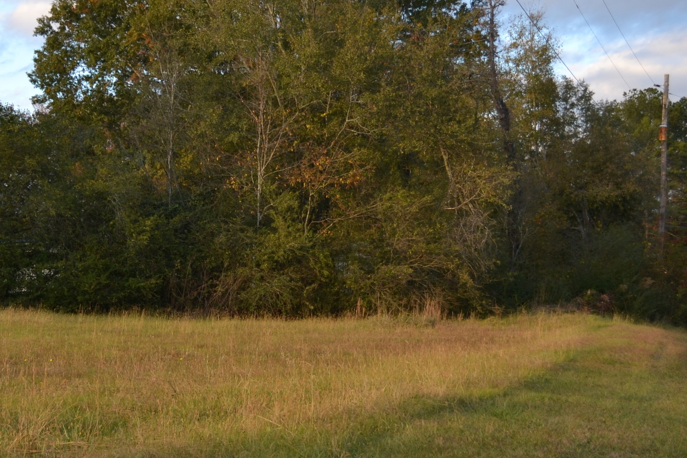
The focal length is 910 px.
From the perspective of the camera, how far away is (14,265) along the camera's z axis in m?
27.8

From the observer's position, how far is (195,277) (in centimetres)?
2900

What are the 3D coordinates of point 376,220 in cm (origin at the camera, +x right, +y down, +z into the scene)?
(100, -29, 2916)

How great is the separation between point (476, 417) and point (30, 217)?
21499mm

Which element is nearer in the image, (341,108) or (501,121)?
(341,108)

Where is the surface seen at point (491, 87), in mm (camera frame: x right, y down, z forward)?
(4924, -4803, 31852)

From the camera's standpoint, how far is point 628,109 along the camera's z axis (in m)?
78.7

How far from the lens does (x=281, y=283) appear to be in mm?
27940

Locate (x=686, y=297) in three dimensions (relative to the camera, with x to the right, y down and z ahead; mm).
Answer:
(13091, 2604, 37890)

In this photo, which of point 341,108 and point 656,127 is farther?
point 656,127

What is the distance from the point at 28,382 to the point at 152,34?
22.7 meters

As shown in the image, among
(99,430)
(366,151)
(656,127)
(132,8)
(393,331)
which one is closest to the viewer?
(99,430)

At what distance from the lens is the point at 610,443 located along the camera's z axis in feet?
31.2

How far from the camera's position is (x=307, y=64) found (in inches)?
1067

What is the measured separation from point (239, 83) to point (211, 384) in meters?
18.5

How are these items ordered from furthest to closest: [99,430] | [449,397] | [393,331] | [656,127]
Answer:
[656,127] → [393,331] → [449,397] → [99,430]

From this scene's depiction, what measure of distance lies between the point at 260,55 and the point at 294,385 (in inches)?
700

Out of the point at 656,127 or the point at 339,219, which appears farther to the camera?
the point at 656,127

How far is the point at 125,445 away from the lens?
7.63m

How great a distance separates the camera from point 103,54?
33.5 meters

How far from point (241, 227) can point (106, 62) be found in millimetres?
9833

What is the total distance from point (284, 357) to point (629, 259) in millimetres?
23638

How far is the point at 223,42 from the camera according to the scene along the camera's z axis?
90.0 ft
